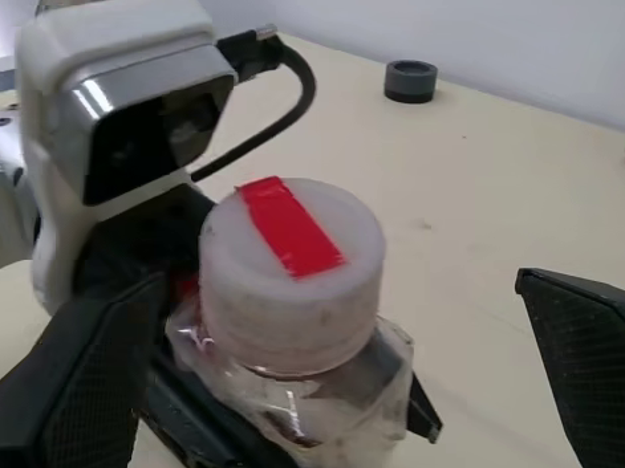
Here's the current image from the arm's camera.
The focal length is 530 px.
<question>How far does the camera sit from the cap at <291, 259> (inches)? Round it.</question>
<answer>Approximately 4 inches.</answer>
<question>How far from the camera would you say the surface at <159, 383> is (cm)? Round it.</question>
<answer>Roughly 13 centimeters from the viewpoint.</answer>
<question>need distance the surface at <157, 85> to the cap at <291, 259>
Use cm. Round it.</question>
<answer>roughly 5 centimeters</answer>
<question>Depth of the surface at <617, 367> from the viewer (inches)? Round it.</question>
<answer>Close to 3 inches.</answer>
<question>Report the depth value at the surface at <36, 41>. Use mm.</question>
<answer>The surface at <36, 41> sits about 115 millimeters away.</answer>
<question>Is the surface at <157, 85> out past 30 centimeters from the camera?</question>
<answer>no</answer>
